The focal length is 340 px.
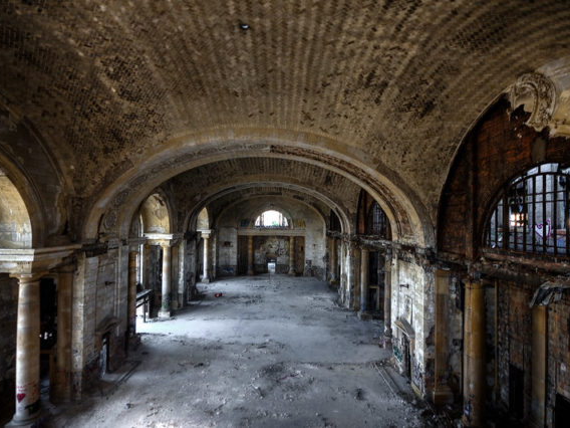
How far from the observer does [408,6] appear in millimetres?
4225

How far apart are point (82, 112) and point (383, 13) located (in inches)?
219

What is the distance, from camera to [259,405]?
27.1ft

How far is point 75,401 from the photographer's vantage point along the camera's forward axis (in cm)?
828

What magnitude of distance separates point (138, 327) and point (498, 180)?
44.9ft

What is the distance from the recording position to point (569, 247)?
5.03 metres

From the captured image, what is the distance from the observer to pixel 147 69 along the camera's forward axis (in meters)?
5.69

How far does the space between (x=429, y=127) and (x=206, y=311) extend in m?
13.5

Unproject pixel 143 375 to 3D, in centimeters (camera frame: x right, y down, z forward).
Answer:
(-408, 463, 976)

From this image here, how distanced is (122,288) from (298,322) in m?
7.73

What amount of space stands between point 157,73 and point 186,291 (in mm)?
13522

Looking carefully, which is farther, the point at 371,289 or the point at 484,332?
the point at 371,289

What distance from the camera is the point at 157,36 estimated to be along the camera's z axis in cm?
492

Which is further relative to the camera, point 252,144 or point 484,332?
point 252,144

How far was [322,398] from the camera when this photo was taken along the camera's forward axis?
8.66m

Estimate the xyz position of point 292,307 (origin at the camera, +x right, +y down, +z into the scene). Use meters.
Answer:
(0.38, 4.89, 17.77)

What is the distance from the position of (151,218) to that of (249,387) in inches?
342

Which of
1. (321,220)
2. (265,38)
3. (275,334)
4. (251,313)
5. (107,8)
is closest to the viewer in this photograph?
(107,8)

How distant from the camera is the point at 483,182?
274 inches

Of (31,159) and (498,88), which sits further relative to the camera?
(31,159)

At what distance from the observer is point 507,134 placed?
241 inches

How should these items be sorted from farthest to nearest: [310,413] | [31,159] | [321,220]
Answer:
1. [321,220]
2. [310,413]
3. [31,159]

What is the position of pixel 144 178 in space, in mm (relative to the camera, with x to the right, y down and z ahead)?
(-3931, -992, 9464)
